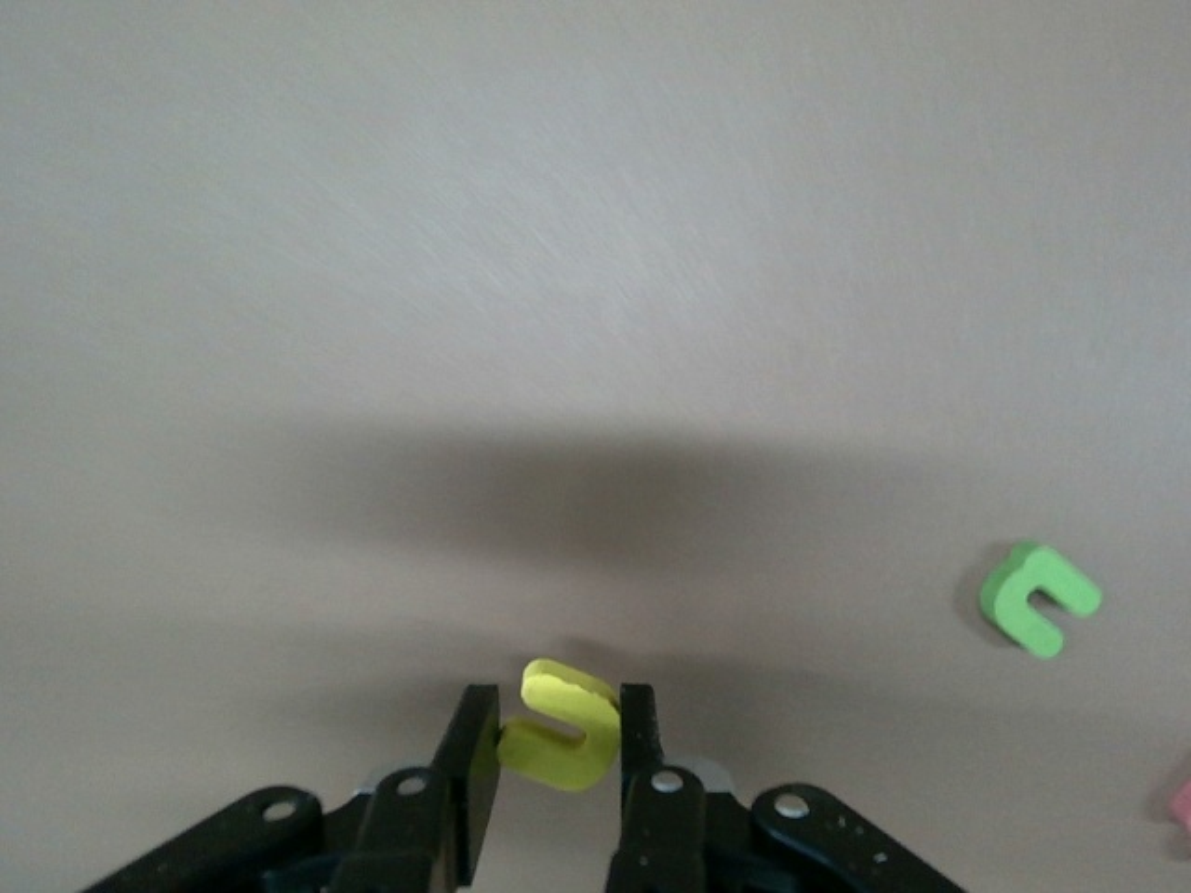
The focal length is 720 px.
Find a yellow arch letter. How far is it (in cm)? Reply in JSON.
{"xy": [559, 741], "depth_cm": 15.4}
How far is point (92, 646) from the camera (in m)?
0.19
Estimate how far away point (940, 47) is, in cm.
17.0
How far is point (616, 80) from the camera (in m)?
0.17
